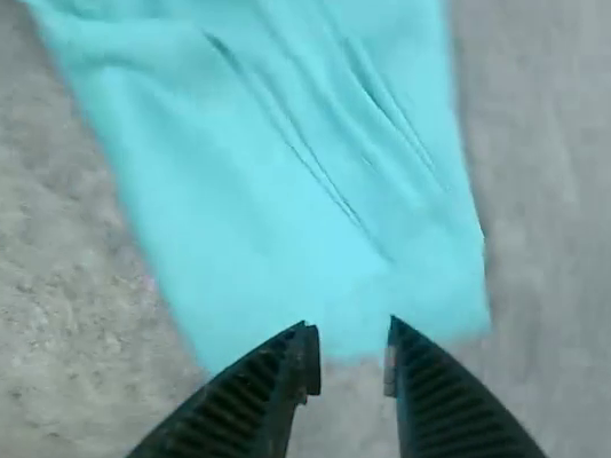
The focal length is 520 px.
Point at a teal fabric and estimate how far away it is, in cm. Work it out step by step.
Position in the image: (277, 134)
Endpoints: (119, 190), (458, 132)
Size in the image = √((458 - 119)² + (190 - 132)²) = 344 px
True size ≈ 12.5 cm
Depth = focal length × true size / size in the image = 520 × 12.5 / 344 = 18.9 cm
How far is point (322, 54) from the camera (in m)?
0.174
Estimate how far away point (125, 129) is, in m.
0.181
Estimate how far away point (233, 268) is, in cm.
20.6
